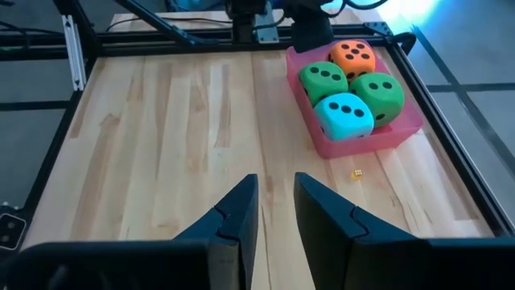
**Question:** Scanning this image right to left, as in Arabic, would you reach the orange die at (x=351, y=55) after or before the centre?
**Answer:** before

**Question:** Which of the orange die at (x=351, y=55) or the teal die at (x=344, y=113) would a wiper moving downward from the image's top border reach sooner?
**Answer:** the orange die

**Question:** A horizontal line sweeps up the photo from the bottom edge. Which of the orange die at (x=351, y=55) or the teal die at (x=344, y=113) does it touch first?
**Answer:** the teal die

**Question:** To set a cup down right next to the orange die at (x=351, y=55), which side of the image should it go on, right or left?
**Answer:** right

